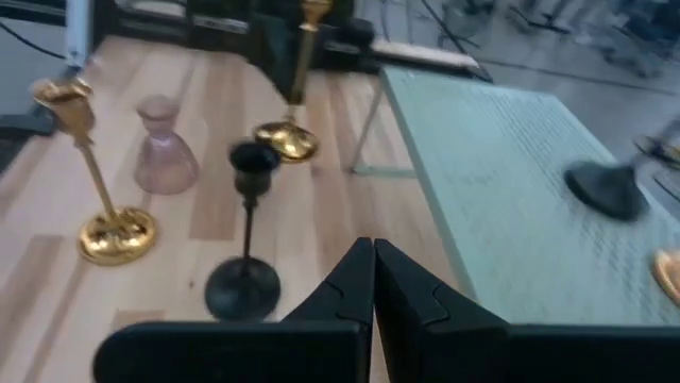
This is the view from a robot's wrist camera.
The left/right gap between the gripper fingers and the black holder at (244,283) measures 9.9 cm left.
In camera coordinates, the black holder at (244,283) has a depth of 31.4 cm.
For pointing at the black holder at (244,283), the required shift in the wrist image is down.
